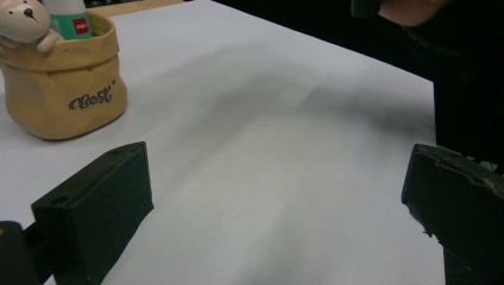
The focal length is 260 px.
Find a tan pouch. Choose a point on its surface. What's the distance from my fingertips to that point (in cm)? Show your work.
Where the fingertips would meet: pixel (273, 160), depth ≈ 11.4 cm
Tan pouch: pixel (65, 87), depth ≈ 17.8 cm
Forward = object depth − fingertip depth = 17.8 − 11.4 = 6.4 cm
Right of the fingertips ≈ -13.9 cm
Down from the fingertips ≈ -4.6 cm
Straight-line distance = √(forward² + right² + down²) = √(6.4² + (-13.9)² + (-4.6)²) = 16.0 cm
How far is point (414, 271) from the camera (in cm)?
17.5
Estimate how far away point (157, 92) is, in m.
0.278
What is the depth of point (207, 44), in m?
0.396
